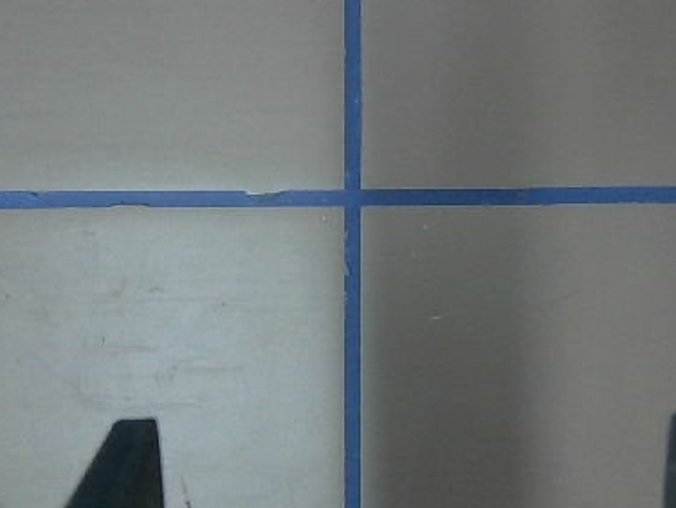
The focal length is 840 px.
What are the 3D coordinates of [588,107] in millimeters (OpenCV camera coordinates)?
(147, -86, 492)

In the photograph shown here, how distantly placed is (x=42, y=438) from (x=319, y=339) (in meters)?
0.181

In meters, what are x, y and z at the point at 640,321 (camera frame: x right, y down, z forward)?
(0.184, 0.041, 0.512)

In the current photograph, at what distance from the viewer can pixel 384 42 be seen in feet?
1.591

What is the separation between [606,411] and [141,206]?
309 millimetres

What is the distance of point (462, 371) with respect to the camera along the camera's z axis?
51.7 cm

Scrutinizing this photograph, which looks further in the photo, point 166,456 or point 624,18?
point 166,456

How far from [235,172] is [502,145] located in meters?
0.158

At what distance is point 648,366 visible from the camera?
1.695 ft

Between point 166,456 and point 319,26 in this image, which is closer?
point 319,26

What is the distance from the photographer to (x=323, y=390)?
51.8cm

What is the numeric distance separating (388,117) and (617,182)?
142 mm

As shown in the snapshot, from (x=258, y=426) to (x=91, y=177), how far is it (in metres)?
0.180

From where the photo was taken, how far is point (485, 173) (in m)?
0.497

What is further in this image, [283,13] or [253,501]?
[253,501]

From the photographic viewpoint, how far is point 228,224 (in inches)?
19.75

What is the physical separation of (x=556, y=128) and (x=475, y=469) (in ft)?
0.704

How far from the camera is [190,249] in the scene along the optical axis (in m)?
0.504

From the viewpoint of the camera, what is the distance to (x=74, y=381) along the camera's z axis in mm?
516

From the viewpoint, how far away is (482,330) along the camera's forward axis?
0.512m

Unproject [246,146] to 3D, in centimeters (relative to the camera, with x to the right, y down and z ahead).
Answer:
(-5.4, -6.3, 49.5)
